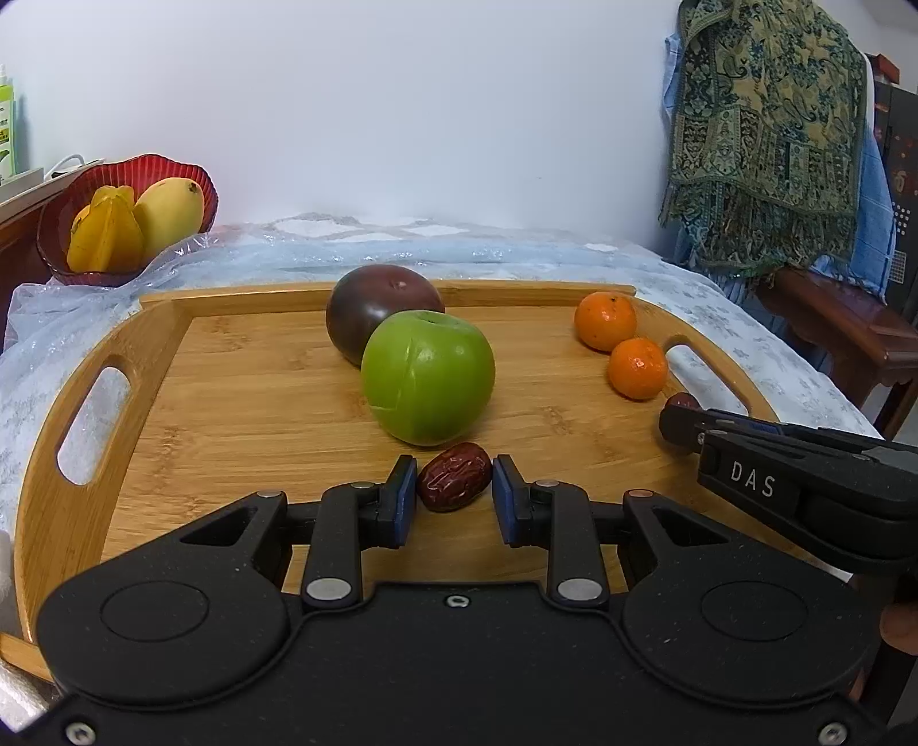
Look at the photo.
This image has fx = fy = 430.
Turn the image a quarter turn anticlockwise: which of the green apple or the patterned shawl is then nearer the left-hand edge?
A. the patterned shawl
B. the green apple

A. the patterned shawl

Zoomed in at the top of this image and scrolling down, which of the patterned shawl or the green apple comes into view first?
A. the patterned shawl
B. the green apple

A. the patterned shawl

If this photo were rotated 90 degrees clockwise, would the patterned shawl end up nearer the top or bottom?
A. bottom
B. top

A. bottom

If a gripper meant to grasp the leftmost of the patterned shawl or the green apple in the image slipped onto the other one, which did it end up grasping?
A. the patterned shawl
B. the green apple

A. the patterned shawl

